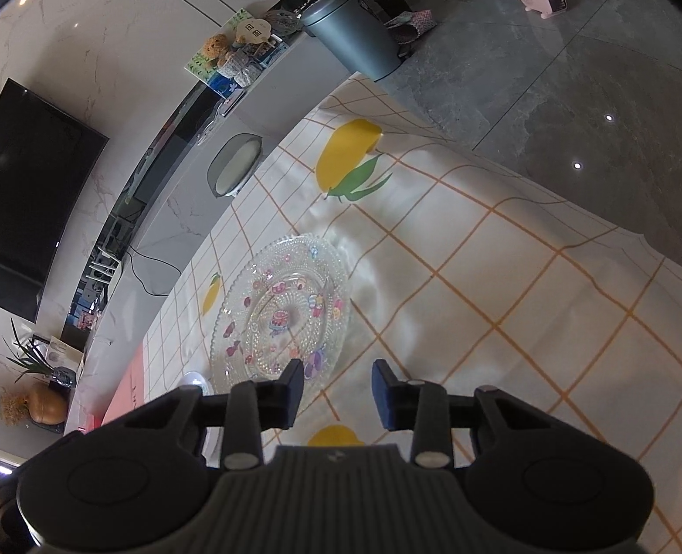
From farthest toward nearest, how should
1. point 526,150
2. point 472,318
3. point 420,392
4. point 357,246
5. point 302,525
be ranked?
point 526,150 → point 357,246 → point 472,318 → point 420,392 → point 302,525

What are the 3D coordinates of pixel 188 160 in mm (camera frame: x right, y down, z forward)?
(-649, -505, 1235)

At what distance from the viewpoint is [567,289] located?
0.120 m

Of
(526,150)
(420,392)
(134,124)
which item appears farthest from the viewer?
(134,124)

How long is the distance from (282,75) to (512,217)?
127.4cm

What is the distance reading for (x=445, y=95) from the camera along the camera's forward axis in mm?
833

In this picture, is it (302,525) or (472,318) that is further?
(472,318)

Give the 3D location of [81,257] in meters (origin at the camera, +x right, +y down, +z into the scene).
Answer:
(-1.375, -0.118, 1.329)

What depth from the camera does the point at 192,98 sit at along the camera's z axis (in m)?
1.248

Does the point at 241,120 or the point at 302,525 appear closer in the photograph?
the point at 302,525

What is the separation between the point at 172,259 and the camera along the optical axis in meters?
1.358

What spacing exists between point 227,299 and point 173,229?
1.196m

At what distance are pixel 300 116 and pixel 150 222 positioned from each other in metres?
0.790

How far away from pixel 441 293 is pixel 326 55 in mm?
1334

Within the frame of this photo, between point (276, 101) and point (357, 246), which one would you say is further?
point (276, 101)

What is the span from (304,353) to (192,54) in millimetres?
1493

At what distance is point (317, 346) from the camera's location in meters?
0.204

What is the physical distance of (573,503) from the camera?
3.5cm

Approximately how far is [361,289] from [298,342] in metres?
0.058

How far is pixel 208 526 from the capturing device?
0.116 feet

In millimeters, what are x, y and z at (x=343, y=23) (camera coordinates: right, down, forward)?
(12, -894, 895)

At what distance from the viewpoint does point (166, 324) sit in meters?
0.392

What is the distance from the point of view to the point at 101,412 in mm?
1613
